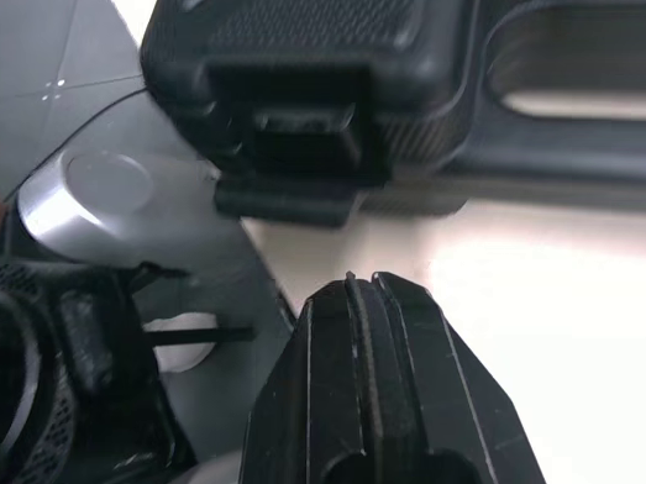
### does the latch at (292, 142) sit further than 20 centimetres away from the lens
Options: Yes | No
No

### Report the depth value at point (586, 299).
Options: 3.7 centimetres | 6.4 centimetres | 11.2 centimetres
11.2 centimetres

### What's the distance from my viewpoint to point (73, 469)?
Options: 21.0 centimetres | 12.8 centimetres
21.0 centimetres

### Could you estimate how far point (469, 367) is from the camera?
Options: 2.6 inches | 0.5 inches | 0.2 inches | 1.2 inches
2.6 inches

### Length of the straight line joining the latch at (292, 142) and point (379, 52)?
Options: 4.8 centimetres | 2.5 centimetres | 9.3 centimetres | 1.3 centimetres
2.5 centimetres

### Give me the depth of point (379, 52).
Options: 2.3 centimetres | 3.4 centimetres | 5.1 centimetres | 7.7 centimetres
7.7 centimetres

